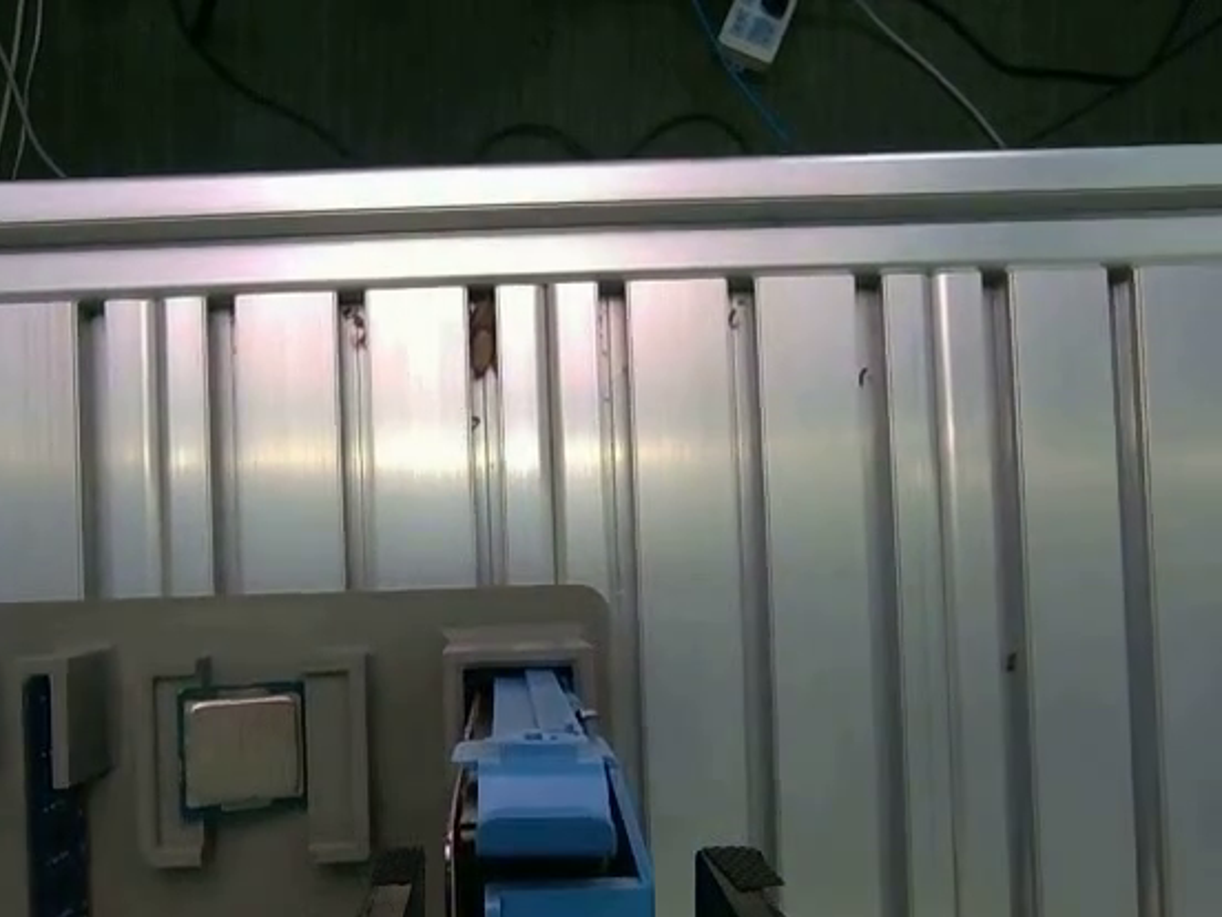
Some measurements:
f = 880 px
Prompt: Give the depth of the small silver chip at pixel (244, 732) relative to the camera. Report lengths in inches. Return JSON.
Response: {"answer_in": 9.7}

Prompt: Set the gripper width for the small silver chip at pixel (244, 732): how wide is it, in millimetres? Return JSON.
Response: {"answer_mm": 32}

